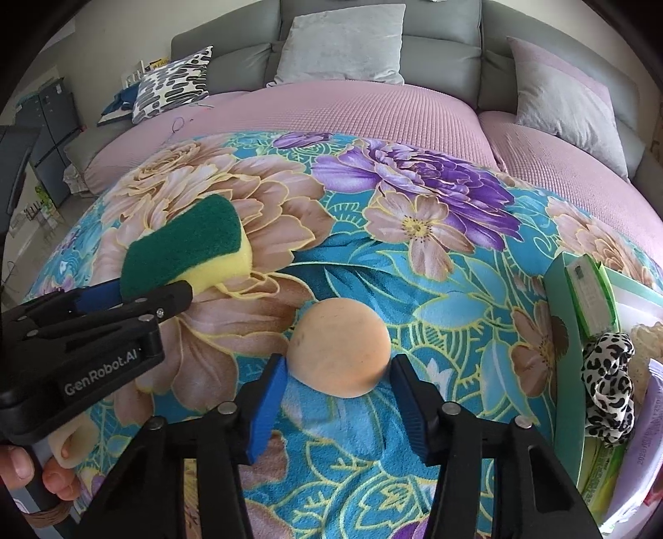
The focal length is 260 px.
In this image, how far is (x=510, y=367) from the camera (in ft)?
0.381

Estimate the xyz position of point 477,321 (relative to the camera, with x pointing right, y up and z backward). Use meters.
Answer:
(0.083, -0.017, -0.134)

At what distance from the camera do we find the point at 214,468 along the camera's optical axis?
0.049 meters

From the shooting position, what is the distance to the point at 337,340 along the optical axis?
0.373 feet

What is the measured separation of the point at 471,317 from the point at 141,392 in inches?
8.35

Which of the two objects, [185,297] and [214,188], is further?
[214,188]

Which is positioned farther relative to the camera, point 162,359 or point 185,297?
point 185,297

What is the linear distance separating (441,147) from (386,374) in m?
0.313

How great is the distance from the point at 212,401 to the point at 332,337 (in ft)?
0.247

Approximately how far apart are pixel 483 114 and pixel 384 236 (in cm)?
75.8

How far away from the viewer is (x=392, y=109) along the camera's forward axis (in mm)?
349

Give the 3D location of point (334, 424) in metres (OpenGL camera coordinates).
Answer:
(-0.001, -0.062, -0.109)

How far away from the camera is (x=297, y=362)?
0.115 meters

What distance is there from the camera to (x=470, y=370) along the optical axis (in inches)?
4.67

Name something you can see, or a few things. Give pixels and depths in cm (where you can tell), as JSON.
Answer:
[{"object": "black-and-white patterned pillow", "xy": [174, 83]}, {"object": "grey cushion", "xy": [344, 46]}, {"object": "pink waffle-textured bedspread", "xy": [373, 108], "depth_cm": 35.2}, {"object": "round peach-coloured puff", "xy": [340, 348], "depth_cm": 11.2}, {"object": "open green box", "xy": [564, 332]}, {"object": "grey-and-pink pillow", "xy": [572, 100]}]

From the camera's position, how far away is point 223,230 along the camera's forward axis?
14.2 centimetres

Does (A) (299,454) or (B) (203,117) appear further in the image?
(B) (203,117)

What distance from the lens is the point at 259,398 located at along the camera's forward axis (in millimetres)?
84
